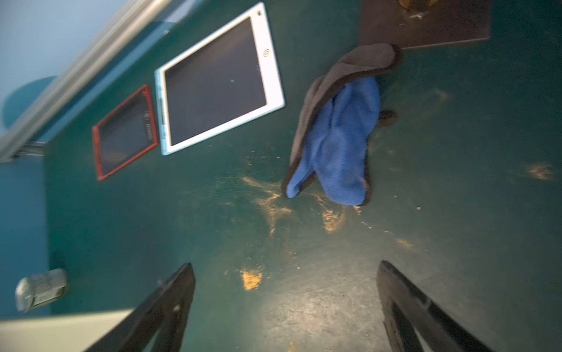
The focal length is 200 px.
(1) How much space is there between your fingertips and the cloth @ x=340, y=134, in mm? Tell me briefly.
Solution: The separation between the fingertips and the cloth @ x=340, y=134 measures 175 millimeters.
